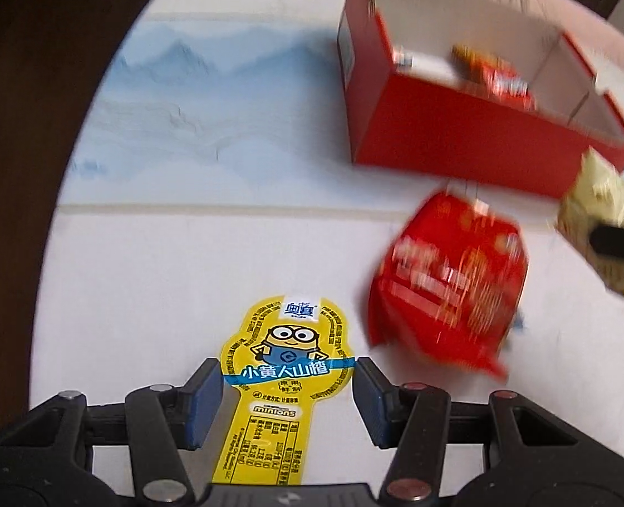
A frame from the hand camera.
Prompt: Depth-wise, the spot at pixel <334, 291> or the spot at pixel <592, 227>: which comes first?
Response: the spot at pixel <592, 227>

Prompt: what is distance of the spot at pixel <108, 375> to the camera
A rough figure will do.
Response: about 9 in

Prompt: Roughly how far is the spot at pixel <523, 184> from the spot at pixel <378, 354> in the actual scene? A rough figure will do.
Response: about 9 in

